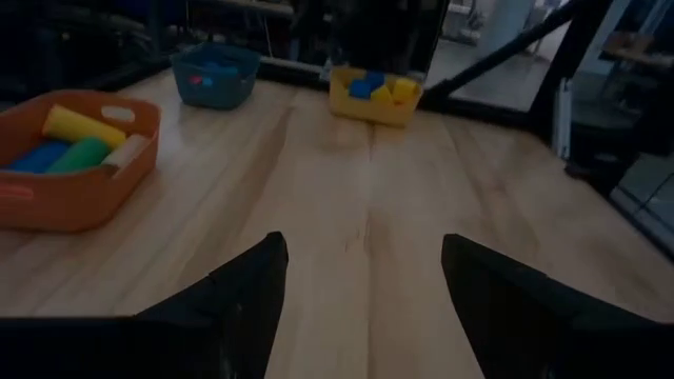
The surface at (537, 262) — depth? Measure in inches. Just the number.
12.8
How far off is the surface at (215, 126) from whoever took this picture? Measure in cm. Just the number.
45.9
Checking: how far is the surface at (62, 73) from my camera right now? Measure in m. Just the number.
2.023
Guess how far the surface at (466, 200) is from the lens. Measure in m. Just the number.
0.402
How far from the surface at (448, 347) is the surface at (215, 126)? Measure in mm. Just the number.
385
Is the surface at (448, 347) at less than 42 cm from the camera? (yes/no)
Yes
